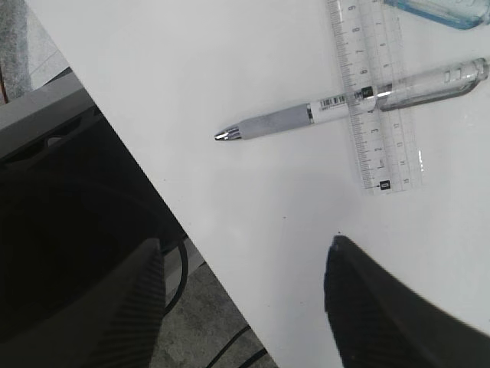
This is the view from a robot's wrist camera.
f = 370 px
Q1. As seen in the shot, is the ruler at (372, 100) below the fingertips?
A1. no

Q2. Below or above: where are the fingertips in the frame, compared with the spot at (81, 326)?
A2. above

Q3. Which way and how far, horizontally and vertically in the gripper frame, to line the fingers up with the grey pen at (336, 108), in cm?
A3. right: 5.0 centimetres, then up: 2.1 centimetres

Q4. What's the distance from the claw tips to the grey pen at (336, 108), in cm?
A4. 10.5 centimetres

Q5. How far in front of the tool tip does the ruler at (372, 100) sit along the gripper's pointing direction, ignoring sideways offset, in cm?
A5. 8.7 centimetres

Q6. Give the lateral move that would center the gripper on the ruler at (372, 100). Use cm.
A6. right: 6.8 centimetres

